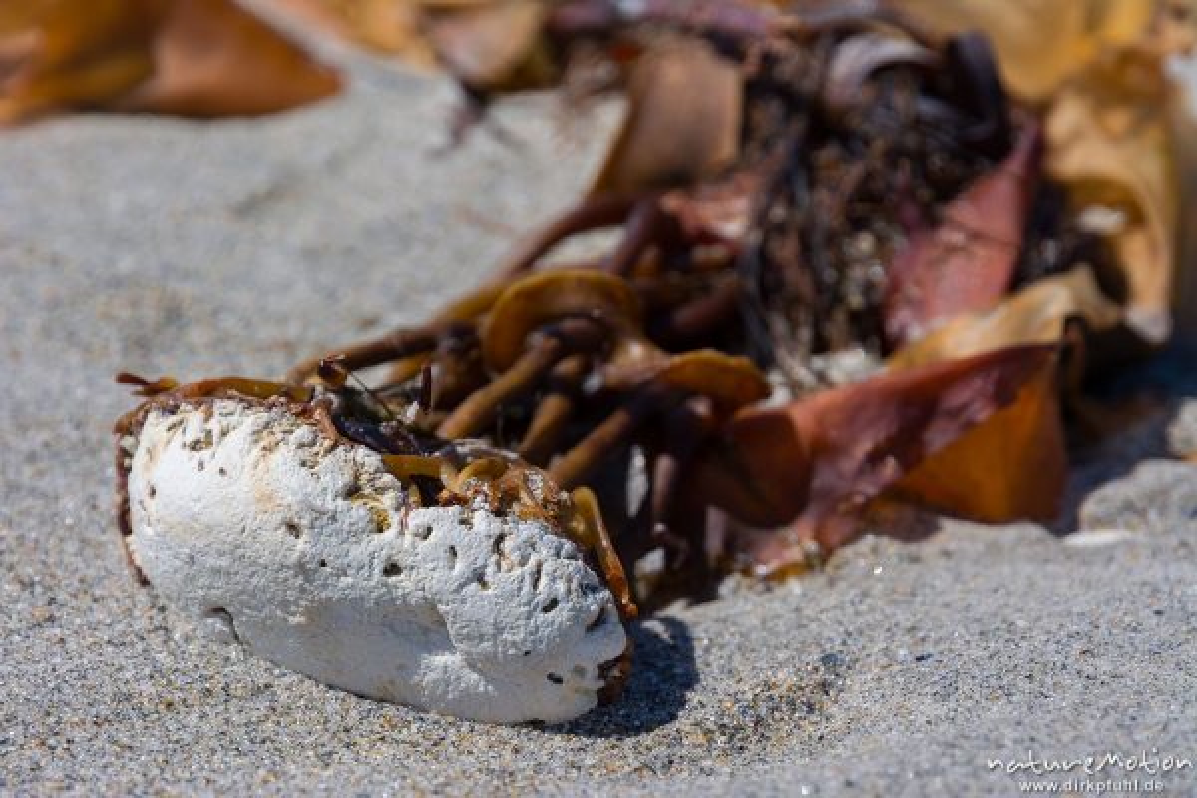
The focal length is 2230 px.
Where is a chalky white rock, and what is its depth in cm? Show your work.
Location: (362, 571)
Opposite edges: (126, 463), (609, 671)
Size in pixels = √((609 - 126)² + (671 - 463)²) = 526 px
Physical size ≈ 11.0 cm
Depth = focal length · physical size / size in pixels = 2230 · 11.0 / 526 = 46.6 cm
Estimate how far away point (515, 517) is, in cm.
46.7
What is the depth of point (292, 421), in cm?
47.2
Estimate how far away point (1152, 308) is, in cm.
68.0
